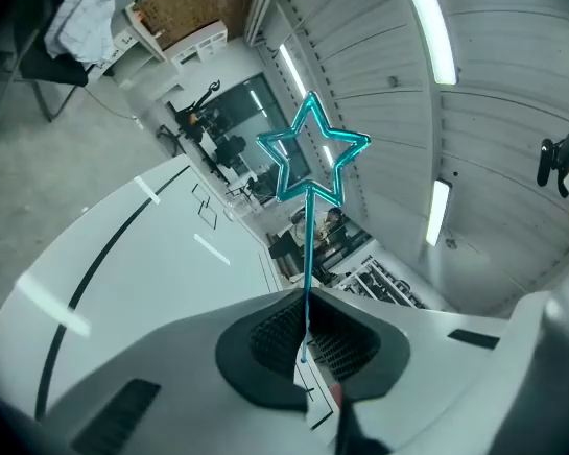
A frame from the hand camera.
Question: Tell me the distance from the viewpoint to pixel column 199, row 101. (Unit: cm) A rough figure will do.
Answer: About 190 centimetres

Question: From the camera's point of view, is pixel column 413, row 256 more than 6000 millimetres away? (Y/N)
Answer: N

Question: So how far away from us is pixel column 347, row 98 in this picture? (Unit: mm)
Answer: About 2071 millimetres

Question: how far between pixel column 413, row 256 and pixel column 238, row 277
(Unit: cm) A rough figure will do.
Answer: About 420 centimetres

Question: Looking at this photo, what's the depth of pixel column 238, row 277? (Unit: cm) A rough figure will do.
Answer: About 41 centimetres

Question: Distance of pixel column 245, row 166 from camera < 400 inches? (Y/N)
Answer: Y

